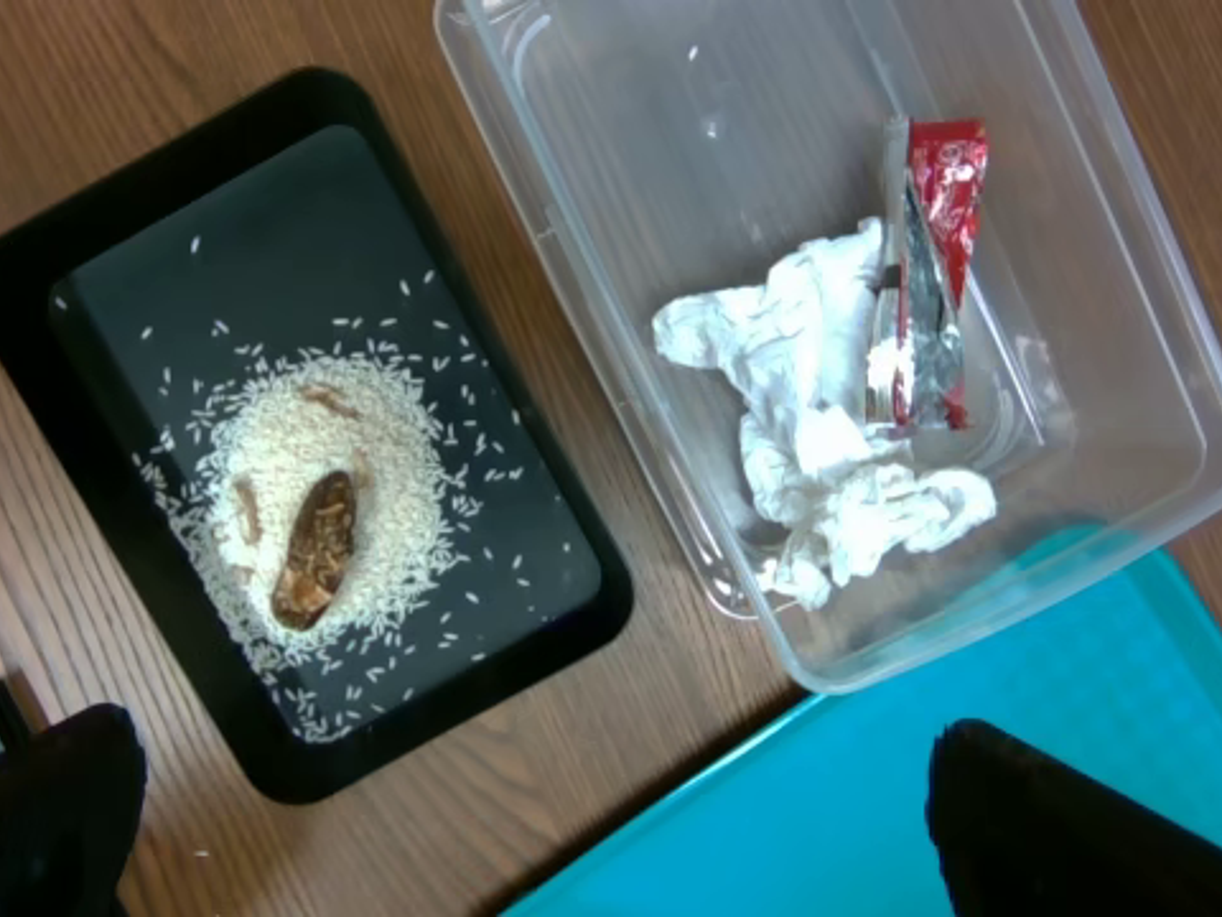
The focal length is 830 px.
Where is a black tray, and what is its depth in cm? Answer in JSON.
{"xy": [278, 187], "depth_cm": 36.8}
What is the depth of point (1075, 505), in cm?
37.2
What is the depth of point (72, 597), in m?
0.38
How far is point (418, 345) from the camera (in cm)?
37.6
